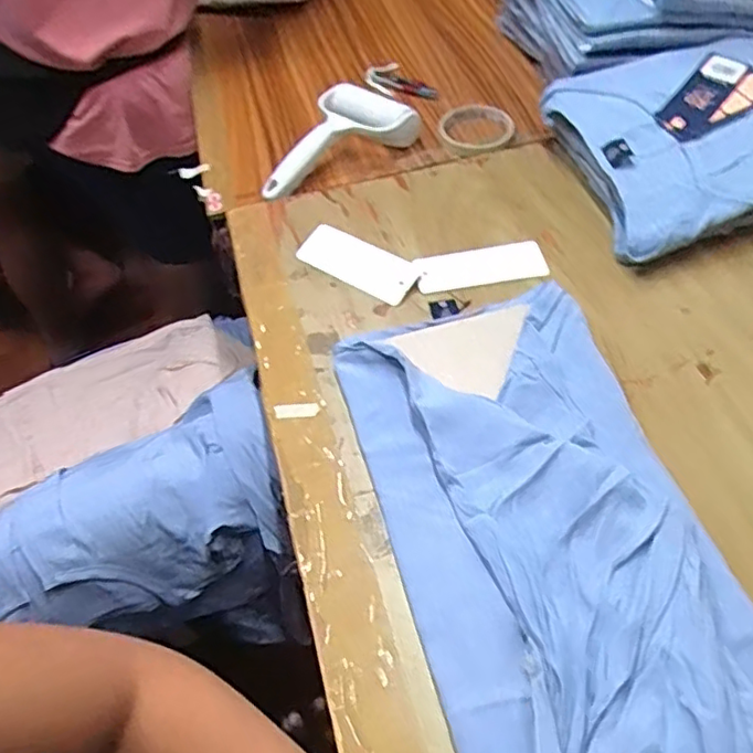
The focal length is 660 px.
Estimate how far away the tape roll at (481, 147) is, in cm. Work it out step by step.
Opposite edges: (439, 135), (513, 121)
Physical size: about 8.5 cm
Apparent size = sqrt((513 - 439)^2 + (135 - 121)^2) = 75 px
Distance from the camera = focal length * physical size / apparent size = 660 * 8.5 / 75 = 74.8 cm
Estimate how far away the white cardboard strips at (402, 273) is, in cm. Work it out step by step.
Opposite edges: (295, 256), (547, 276)
Physical size: about 23.5 cm
Apparent size = sqrt((547 - 295)^2 + (276 - 256)^2) = 253 px
Distance from the camera = focal length * physical size / apparent size = 660 * 23.5 / 253 = 61.3 cm
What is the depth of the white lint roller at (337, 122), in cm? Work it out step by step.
Opposite edges: (262, 187), (421, 123)
Physical size: about 18.3 cm
Apparent size = sqrt((421 - 262)^2 + (187 - 123)^2) = 171 px
Distance from the camera = focal length * physical size / apparent size = 660 * 18.3 / 171 = 70.6 cm
